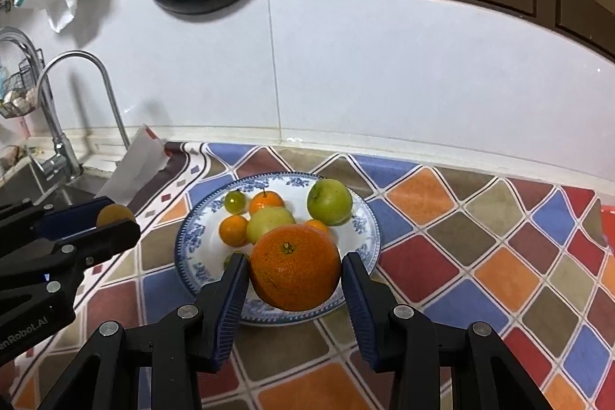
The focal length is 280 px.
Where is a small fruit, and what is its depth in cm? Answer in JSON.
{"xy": [329, 203], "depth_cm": 28.2}
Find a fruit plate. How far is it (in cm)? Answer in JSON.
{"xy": [200, 251], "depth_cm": 27.3}
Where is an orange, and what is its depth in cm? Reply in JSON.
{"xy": [294, 273], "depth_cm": 10.4}
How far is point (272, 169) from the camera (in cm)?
38.4
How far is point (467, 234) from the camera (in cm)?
27.3
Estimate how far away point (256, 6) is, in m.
0.289
